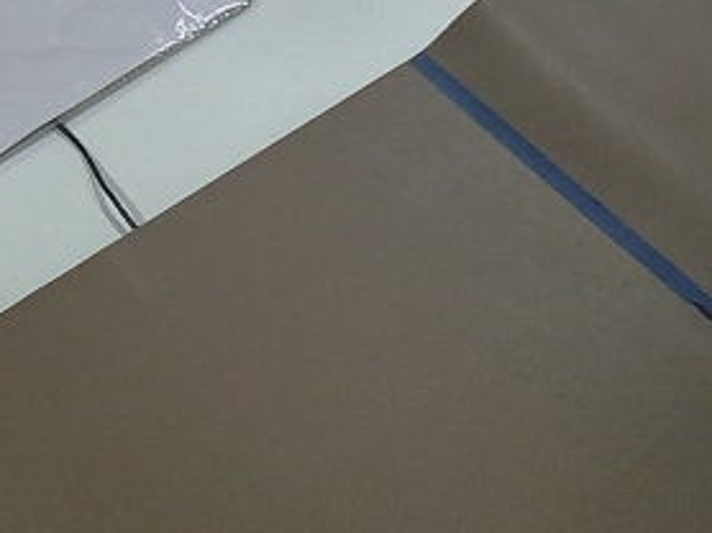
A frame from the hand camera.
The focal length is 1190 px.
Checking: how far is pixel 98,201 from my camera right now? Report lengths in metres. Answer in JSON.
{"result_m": 0.727}
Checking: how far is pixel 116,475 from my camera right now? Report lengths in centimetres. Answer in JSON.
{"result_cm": 50.4}
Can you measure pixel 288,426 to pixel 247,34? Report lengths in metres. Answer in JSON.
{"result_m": 0.366}
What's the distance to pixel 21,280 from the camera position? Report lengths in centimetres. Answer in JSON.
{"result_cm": 69.6}
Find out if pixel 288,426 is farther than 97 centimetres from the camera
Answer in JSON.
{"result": false}
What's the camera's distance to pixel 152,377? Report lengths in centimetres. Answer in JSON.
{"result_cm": 53.1}
